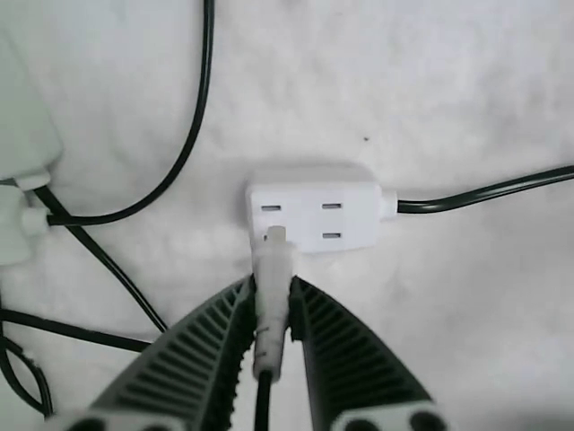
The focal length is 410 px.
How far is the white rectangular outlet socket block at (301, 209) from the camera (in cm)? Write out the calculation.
Physical size ≈ 5.7 cm
Endpoints: (248, 212), (395, 205)
Apparent size = √((395 − 248)² + (212 − 205)²) = 147 px
Depth = focal length × physical size ÷ apparent size = 410 × 5.7 ÷ 147 = 15.9 cm
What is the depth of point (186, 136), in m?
0.15
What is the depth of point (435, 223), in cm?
16.3
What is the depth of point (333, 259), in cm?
17.3
